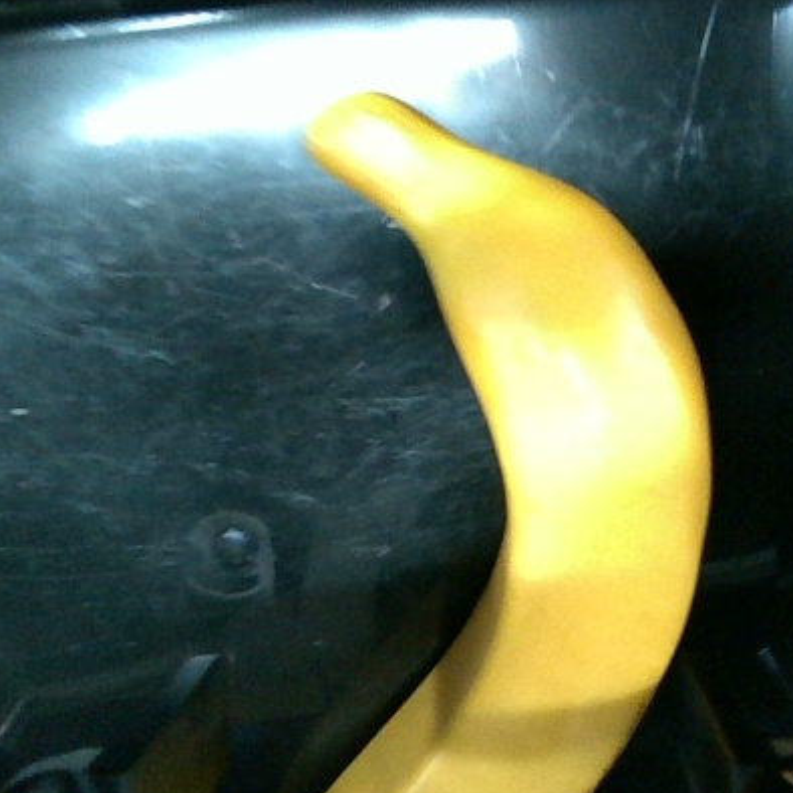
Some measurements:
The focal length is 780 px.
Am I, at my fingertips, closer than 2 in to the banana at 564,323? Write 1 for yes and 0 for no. 0
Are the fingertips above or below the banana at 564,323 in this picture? below
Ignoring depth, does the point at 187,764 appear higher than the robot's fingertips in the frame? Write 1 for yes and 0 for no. 0
